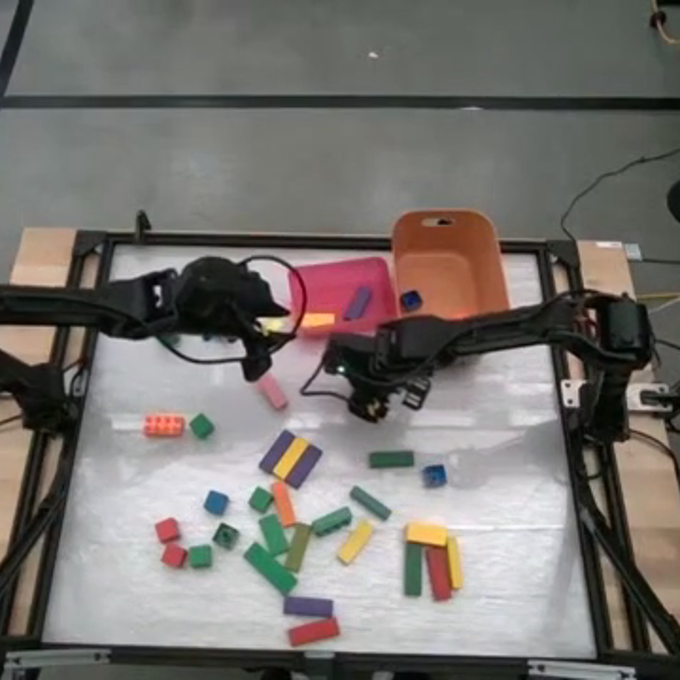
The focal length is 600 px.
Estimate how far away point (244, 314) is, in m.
0.83
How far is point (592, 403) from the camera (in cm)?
91.2
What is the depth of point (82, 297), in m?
0.74
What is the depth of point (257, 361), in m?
0.83
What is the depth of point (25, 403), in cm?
89.8
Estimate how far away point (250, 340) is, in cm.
87.2
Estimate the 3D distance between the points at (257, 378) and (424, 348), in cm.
24.1
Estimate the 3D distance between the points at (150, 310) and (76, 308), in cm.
8.8
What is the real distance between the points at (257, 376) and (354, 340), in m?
0.15
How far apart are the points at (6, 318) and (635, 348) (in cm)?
72.7
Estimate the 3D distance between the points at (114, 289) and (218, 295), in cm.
13.3
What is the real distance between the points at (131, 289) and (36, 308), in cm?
11.6
